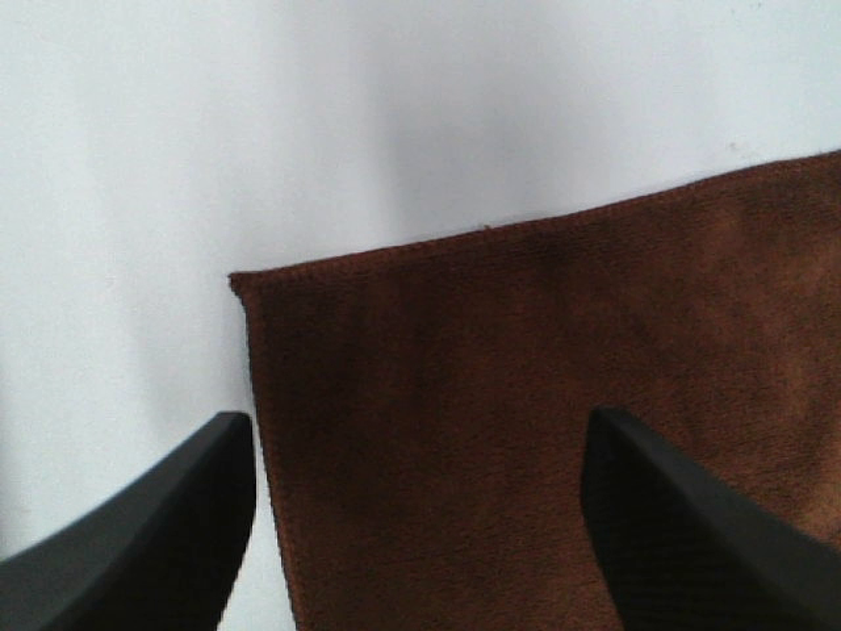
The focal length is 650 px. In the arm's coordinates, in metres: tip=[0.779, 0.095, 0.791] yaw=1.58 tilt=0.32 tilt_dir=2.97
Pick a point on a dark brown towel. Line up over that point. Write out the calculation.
Dark brown towel: pixel (430, 375)
Spot straight below the gripper: (400, 390)
Gap right in the picture ≈ 0.008 m
Gap up in the picture ≈ 0.004 m
Picture right, in the arm's axes = (cos(yaw), sin(yaw)) = (cos(1.58), sin(1.58)) = (-0.009, 1.000)
Picture up, in the arm's axes = (-sin(yaw), cos(yaw)) = (-1.000, -0.009)
Move = gap right · picture right + gap up · picture up = 0.008 · (-0.009, 1.000) + 0.004 · (-1.000, -0.009) = (-0.004, 0.008) m
New position = tip + move = (0.779, 0.095) + (-0.004, 0.008) = (0.775, 0.103) m
Length of the move = √((-0.004)² + 0.008²) = 0.009 m
Lined up before the move (within 0.02 m)? 0.009 < 0.02, so yes
